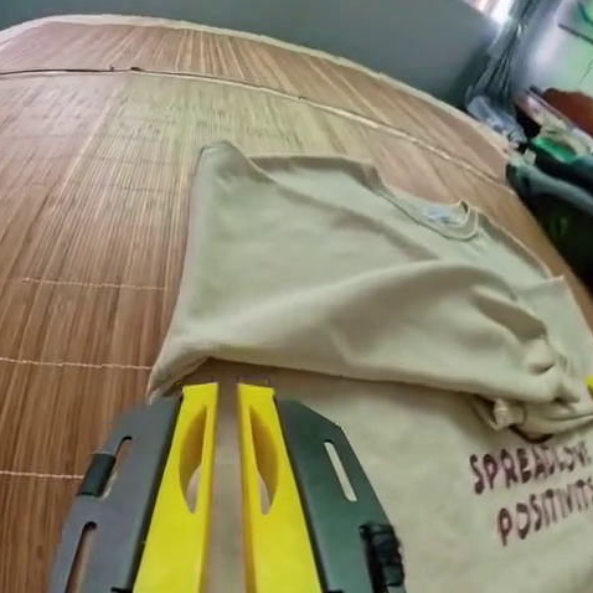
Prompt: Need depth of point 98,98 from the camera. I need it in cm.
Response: 44.4 centimeters

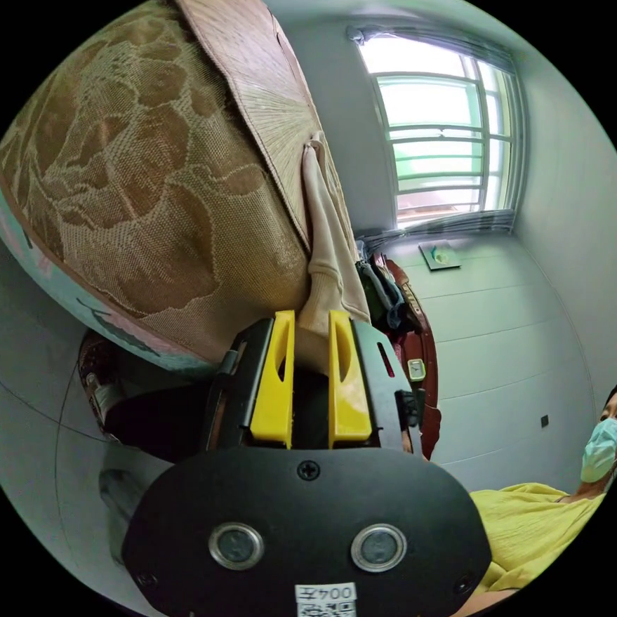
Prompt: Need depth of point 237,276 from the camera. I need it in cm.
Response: 14.3 centimeters

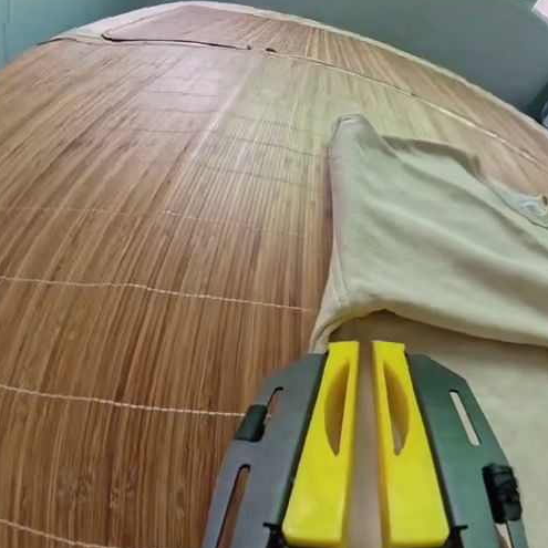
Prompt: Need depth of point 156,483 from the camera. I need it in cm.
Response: 12.3 centimeters

